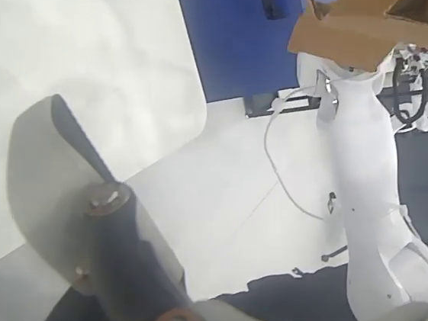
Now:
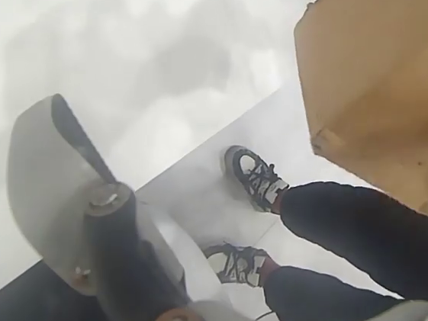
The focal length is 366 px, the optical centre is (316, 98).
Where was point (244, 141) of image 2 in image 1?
hidden
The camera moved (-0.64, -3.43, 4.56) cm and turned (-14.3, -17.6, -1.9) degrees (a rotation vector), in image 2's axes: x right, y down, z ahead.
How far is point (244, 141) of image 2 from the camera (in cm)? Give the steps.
Match in image 1: hidden, so can't triangulate
Depth by eye ≈ 134.3 cm
